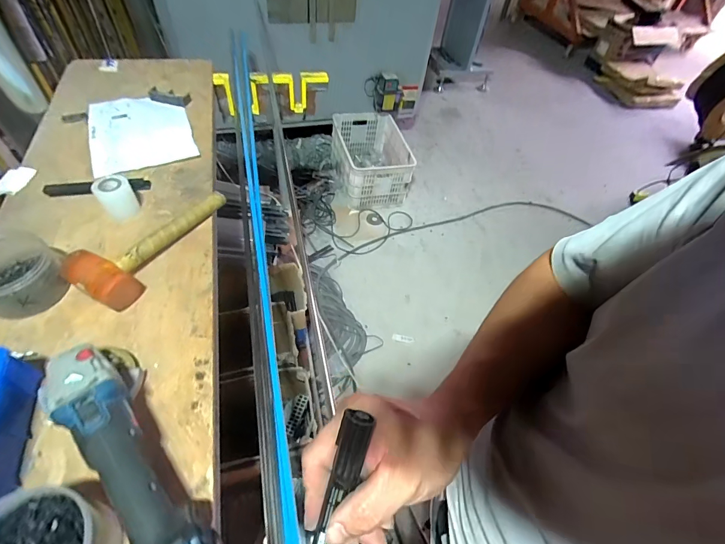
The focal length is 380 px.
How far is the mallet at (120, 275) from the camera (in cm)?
66.0
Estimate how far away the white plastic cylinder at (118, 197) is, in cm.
70.2
